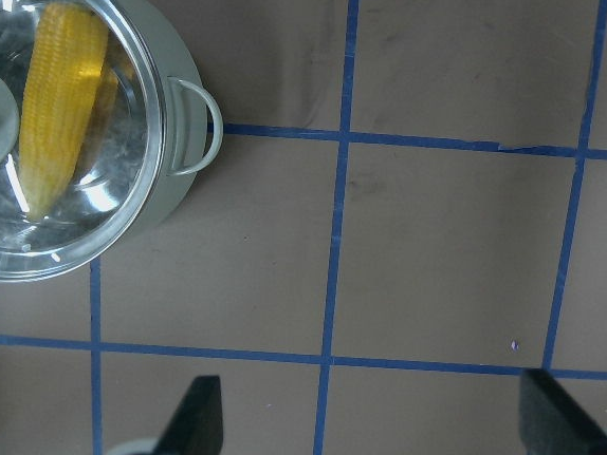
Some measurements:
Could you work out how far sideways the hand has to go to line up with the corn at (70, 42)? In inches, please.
Left: 8.3in.
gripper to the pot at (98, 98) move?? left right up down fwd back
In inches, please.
Left: 8.2in / up: 4.8in / forward: 10.3in.
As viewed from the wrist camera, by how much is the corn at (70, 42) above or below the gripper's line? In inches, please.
Up: 6.3in.
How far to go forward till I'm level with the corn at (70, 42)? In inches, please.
9.0in.
